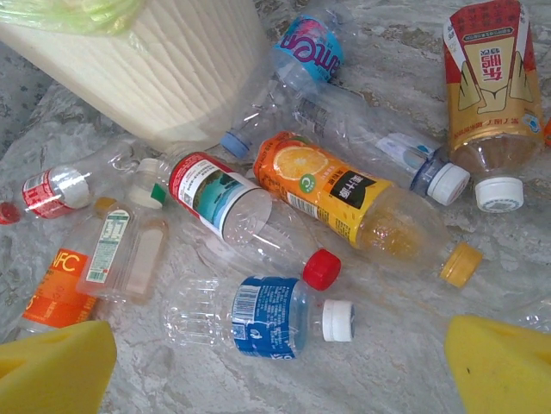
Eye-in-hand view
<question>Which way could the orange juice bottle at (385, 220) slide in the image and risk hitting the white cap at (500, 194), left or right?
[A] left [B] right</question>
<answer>B</answer>
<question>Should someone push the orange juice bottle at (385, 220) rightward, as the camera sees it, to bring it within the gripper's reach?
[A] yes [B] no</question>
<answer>B</answer>
